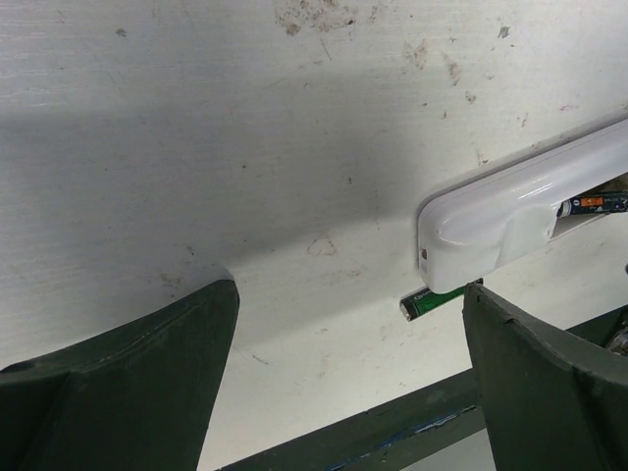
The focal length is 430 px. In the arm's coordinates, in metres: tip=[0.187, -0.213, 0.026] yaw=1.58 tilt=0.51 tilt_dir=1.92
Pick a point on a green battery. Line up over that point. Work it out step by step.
Green battery: pixel (422, 301)
Going straight down, the gripper lands at: (326, 253)
Gap right in the picture: about 0.045 m
Gap up in the picture: about -0.046 m
Picture right, in the arm's axes = (cos(yaw), sin(yaw)) = (cos(1.58), sin(1.58)) = (-0.009, 1.000)
Picture up, in the arm's axes = (-sin(yaw), cos(yaw)) = (-1.000, -0.009)
Move = gap right * picture right + gap up * picture up = 0.045 * (-0.009, 1.000) + (-0.046) * (-1.000, -0.009) = (0.046, 0.045) m
Goal = tip + move = (0.187, -0.213) + (0.046, 0.045) = (0.233, -0.168) m
Distance to move = sqrt(0.046^2 + 0.045^2) = 0.064 m
Lined up before the move (within 0.02 m)? 0.064 >= 0.02, so no
